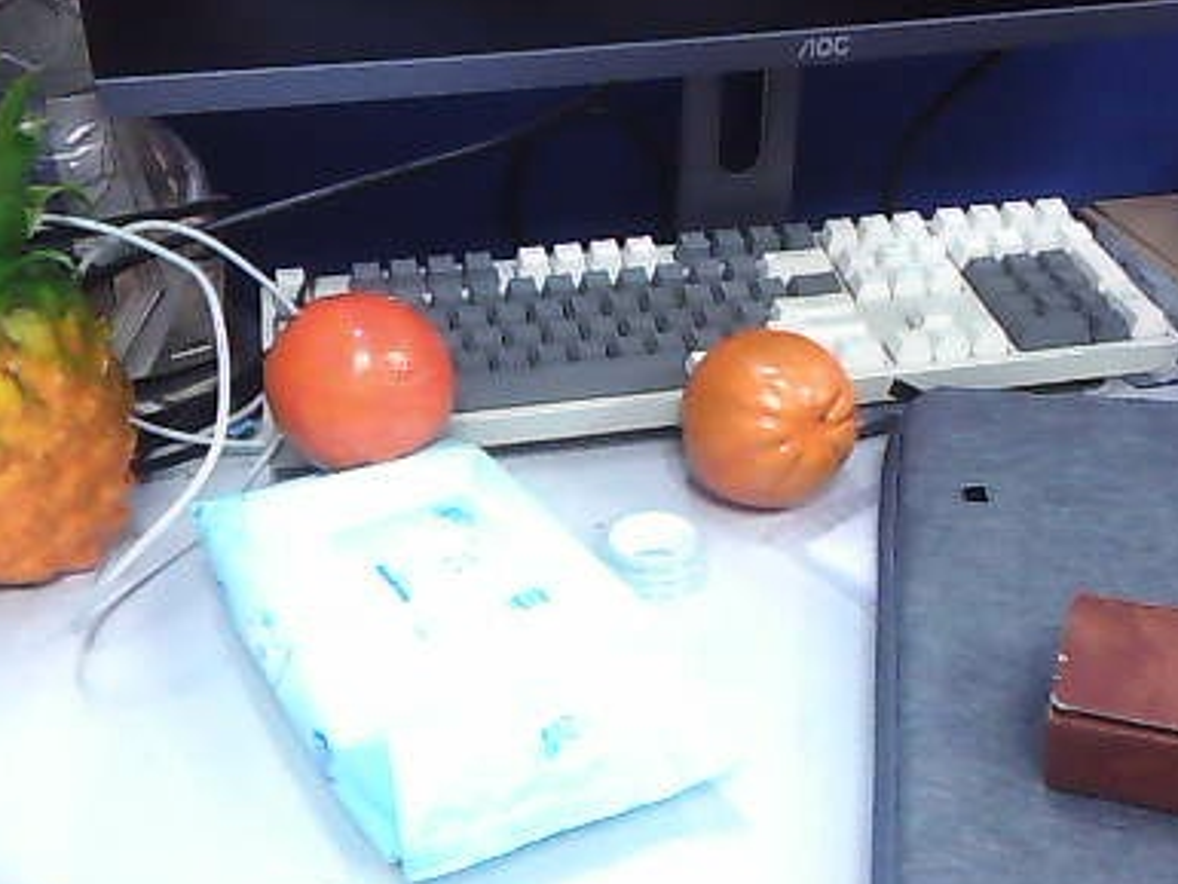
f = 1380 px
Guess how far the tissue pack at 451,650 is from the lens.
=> 46.0 centimetres
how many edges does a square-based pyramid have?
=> a square-based pyramid has eight edges.
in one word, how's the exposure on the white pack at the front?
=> overexposed
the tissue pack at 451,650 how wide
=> 12.6 centimetres
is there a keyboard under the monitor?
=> yes, there is
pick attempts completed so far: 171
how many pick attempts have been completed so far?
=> 171 pick attempts have been completed so far.
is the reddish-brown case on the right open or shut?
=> the reddish-brown case looks shut.
